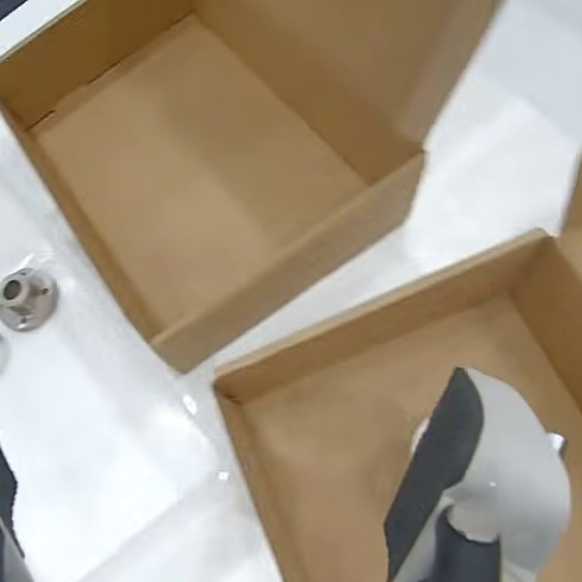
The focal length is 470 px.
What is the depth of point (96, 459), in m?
0.350
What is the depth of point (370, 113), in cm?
31.4
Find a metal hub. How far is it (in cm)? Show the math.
Location: (25, 302)
Edge pixels: (27, 266), (27, 331)
Apparent size = 331 - 266 = 65 px
Real size ≈ 5.4 cm
Distance from the camera = focal length × real size / apparent size = 470 × 5.4 / 65 = 39.0 cm
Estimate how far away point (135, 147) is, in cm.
42.5
